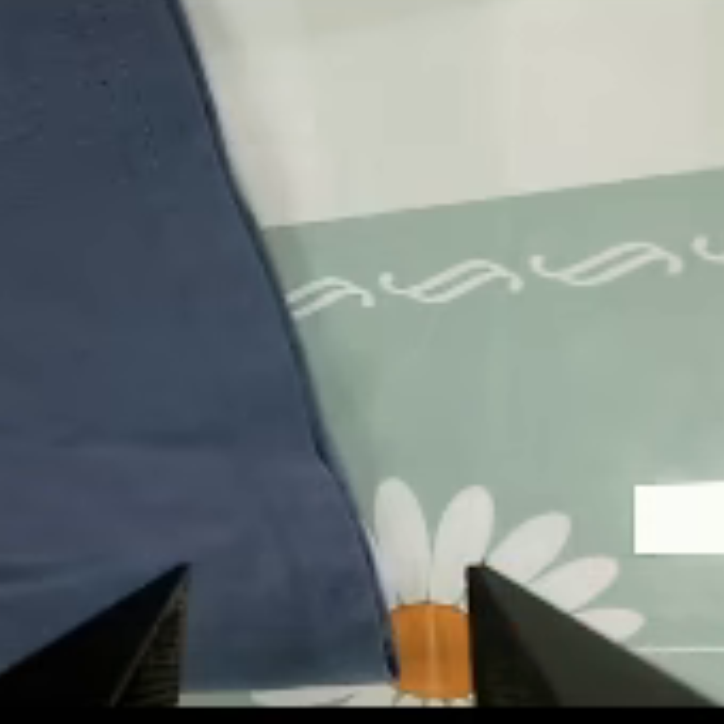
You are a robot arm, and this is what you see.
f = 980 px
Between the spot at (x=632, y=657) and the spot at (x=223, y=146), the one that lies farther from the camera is the spot at (x=223, y=146).
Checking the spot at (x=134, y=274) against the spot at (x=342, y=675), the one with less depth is the spot at (x=134, y=274).
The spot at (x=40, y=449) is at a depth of 27.4 centimetres.
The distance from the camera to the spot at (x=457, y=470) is 26.1 centimetres.
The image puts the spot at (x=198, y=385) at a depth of 25.8 centimetres.
